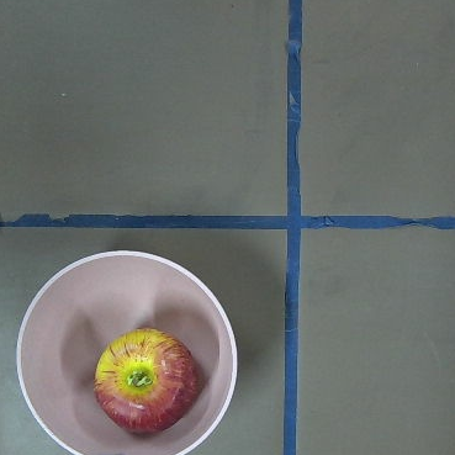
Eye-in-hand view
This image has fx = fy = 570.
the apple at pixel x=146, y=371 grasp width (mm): 71
